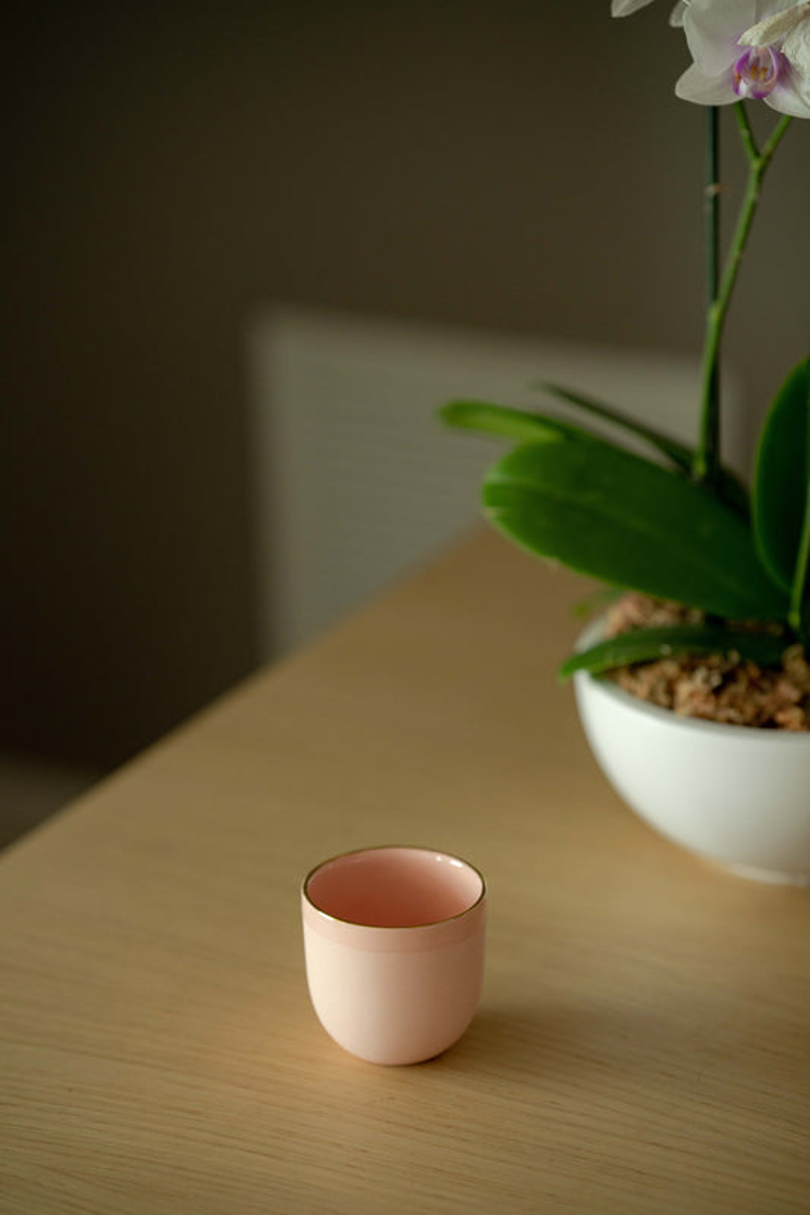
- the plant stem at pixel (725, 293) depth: 95.3 cm
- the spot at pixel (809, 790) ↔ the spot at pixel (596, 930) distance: 11.2 cm
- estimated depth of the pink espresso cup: 86.2 cm
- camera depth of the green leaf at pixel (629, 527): 99.0 cm
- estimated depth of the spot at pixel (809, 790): 94.4 cm
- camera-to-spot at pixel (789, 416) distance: 101.1 cm
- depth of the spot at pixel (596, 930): 98.4 cm
